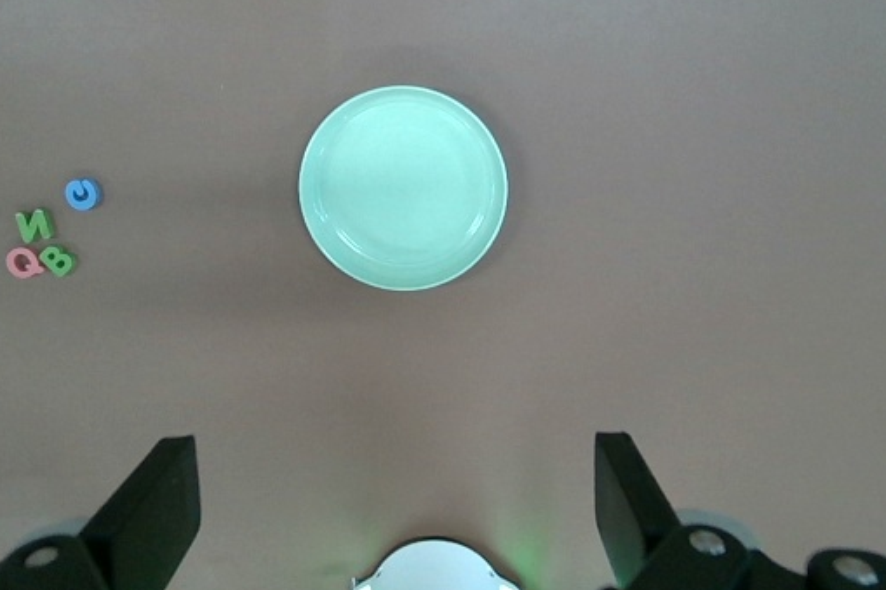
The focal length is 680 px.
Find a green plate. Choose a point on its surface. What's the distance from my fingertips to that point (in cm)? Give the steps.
Where the fingertips would meet: pixel (396, 446), depth ≈ 16.4 cm
Green plate: pixel (404, 171), depth ≈ 65.8 cm
Forward = object depth - fingertip depth = 65.8 - 16.4 = 49.4 cm
Right of the fingertips ≈ -2.4 cm
Down from the fingertips ≈ -8.9 cm
Straight-line distance = √(forward² + right² + down²) = √(49.4² + (-2.4)² + (-8.9)²) = 50.3 cm
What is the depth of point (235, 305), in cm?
69.5
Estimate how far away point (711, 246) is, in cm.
67.0
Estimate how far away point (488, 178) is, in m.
0.65
